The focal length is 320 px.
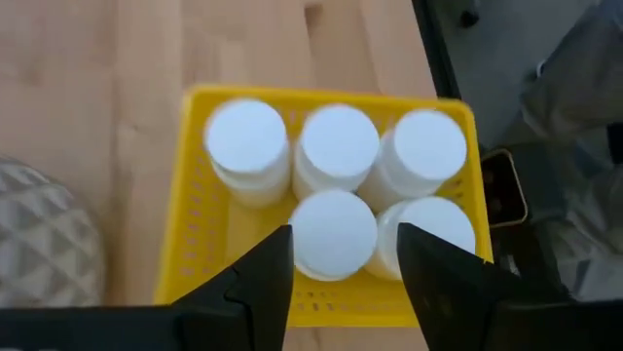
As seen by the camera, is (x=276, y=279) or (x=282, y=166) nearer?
(x=276, y=279)

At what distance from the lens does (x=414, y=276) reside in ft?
0.298

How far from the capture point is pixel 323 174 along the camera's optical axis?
13.9 cm

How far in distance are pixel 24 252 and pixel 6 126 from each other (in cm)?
13.6

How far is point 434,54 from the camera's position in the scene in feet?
0.834

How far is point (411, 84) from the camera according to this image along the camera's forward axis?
239 mm

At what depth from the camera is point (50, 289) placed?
0.131 m

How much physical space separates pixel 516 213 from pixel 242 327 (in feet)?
0.583

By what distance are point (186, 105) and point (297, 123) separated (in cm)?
5.7

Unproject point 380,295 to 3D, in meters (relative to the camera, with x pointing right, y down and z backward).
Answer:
(0.030, 0.054, -0.144)

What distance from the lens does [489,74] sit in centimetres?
124.4

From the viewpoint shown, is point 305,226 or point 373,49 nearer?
point 305,226

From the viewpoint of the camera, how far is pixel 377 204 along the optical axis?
0.168m

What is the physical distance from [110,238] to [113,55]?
13.1cm

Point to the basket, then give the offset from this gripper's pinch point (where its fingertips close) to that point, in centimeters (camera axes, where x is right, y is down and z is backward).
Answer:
[200, 224], offset (-6.9, 0.4, -5.2)

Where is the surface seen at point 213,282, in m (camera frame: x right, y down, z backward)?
(-0.021, 0.022, -0.067)

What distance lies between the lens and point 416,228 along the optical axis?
10.0 cm

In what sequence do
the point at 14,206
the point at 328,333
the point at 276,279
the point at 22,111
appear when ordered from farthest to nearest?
the point at 22,111, the point at 328,333, the point at 14,206, the point at 276,279
